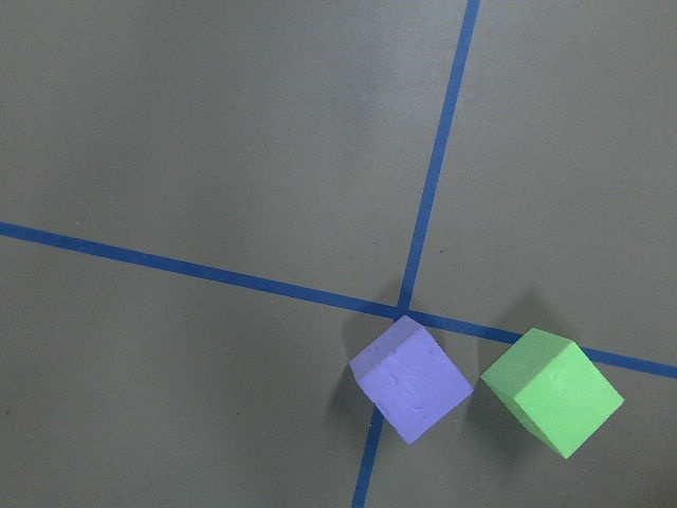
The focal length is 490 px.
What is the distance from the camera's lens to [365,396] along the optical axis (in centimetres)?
39.1

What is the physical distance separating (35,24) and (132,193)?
14.4cm

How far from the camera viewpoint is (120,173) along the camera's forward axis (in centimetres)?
37.1

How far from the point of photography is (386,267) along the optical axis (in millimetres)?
392

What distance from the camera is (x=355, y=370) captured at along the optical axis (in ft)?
1.177

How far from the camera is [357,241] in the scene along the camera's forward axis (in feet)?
1.277

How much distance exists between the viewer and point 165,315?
37.6 centimetres

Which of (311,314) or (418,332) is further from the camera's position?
(311,314)

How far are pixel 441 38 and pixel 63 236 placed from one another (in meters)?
0.333

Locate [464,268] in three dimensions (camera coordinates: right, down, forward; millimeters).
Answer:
(103, 13, 398)

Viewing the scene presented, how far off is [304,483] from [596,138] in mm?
370

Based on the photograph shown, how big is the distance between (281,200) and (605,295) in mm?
281

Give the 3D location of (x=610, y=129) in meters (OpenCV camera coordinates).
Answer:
(0.227, -0.102, 0.407)

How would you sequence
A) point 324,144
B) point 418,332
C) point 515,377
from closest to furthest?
point 418,332, point 515,377, point 324,144

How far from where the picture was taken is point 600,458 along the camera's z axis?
1.346 feet

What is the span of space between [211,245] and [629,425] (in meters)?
0.380

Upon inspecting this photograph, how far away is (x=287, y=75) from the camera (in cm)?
38.2

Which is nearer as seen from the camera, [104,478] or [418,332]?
[418,332]

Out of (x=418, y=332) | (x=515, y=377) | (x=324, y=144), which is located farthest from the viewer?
(x=324, y=144)

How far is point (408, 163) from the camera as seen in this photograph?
392 millimetres

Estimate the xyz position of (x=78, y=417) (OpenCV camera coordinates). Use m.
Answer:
(-0.199, 0.126, 0.372)

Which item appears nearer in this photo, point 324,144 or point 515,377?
point 515,377

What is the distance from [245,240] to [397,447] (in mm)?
206
